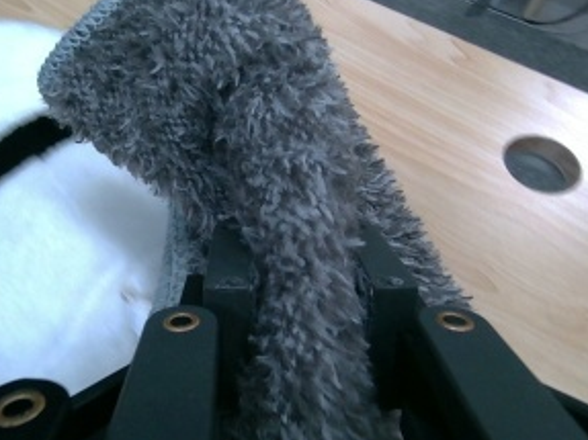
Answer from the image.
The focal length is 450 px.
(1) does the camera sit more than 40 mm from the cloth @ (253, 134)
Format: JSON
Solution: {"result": true}
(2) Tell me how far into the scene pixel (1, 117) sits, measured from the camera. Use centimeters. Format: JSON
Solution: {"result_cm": 17.7}
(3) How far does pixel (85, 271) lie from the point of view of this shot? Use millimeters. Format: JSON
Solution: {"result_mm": 146}
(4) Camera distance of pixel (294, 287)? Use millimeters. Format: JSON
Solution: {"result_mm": 77}
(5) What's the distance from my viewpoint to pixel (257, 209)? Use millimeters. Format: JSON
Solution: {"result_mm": 84}
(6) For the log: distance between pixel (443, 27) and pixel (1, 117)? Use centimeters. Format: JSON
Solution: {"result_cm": 144.4}
